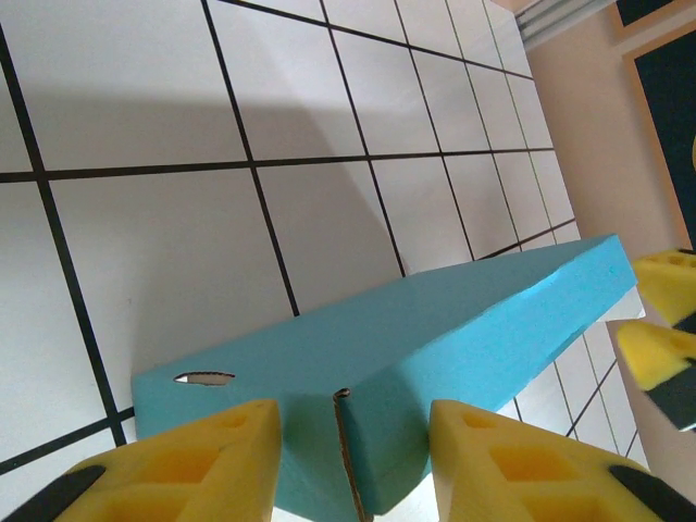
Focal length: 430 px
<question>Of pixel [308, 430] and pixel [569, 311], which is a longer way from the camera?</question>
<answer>pixel [569, 311]</answer>
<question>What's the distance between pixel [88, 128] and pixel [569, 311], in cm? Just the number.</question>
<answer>21.2</answer>
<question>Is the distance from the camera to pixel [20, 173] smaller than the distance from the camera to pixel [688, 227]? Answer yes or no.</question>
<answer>Yes</answer>
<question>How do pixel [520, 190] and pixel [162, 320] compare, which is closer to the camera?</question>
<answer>pixel [162, 320]</answer>
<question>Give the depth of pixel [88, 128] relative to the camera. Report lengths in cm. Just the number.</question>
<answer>18.3</answer>
